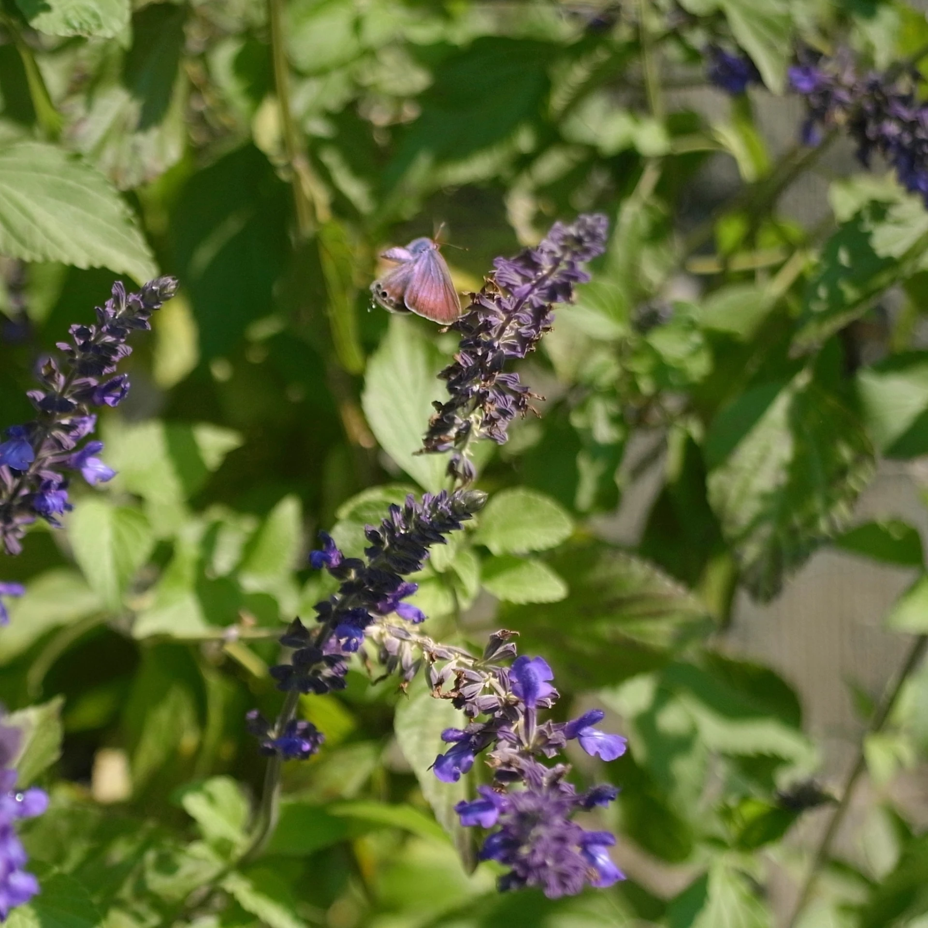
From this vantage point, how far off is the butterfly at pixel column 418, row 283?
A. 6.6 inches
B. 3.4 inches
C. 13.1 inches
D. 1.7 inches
C

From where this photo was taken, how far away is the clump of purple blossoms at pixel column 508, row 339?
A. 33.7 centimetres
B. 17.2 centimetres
A

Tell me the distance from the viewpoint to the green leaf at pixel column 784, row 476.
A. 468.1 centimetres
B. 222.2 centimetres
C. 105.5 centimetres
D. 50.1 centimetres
D

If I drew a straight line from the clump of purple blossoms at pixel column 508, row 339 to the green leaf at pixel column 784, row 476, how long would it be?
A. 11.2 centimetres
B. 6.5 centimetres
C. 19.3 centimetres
C

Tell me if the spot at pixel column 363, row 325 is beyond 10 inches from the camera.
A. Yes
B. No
A

